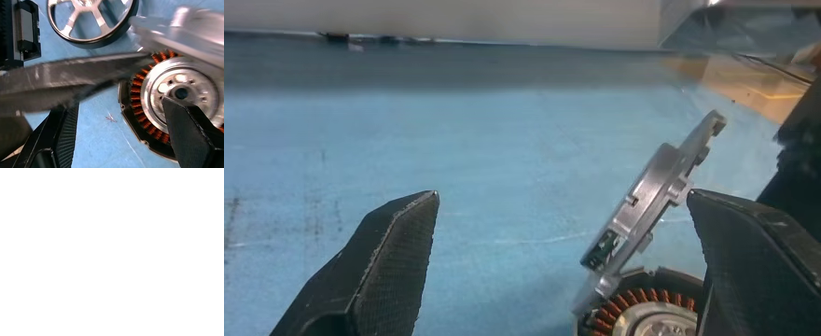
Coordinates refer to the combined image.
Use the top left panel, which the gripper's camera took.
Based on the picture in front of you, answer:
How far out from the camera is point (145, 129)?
14.1cm

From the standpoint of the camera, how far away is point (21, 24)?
93 millimetres

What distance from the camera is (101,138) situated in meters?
0.192

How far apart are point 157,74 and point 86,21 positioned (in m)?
0.097

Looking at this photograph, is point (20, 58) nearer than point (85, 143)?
Yes

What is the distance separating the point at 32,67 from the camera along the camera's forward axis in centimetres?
6.4

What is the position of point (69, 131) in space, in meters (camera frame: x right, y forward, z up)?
(-0.020, 0.074, -0.022)

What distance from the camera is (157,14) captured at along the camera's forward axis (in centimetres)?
15.3

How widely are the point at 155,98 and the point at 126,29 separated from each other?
0.066 meters

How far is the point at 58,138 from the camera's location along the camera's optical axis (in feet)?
0.202

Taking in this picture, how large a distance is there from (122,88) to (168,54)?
4.5 centimetres

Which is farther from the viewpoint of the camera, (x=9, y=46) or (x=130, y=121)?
(x=130, y=121)

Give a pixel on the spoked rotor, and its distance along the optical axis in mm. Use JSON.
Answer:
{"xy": [91, 10], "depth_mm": 153}

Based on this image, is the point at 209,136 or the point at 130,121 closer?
the point at 209,136

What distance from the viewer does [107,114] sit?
0.184m

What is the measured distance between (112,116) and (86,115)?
3.3 centimetres

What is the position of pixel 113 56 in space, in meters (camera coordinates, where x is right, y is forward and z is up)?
(0.001, 0.060, 0.010)

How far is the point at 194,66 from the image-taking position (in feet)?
0.411
